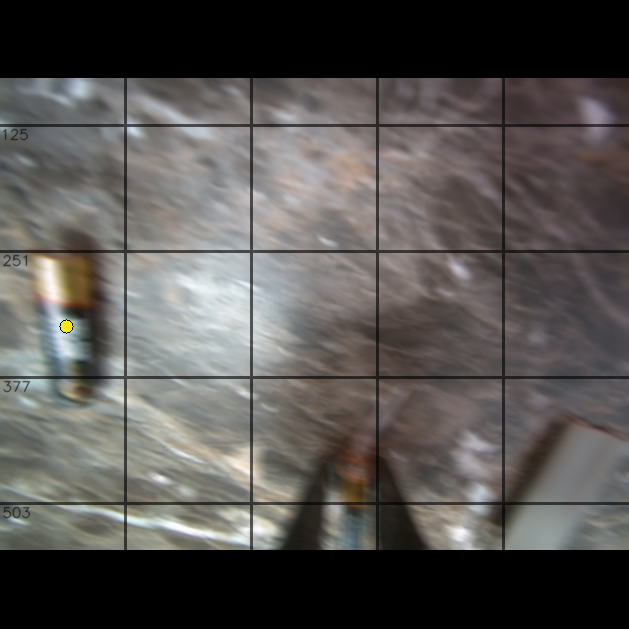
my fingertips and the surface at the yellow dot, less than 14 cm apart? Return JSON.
{"value": true}

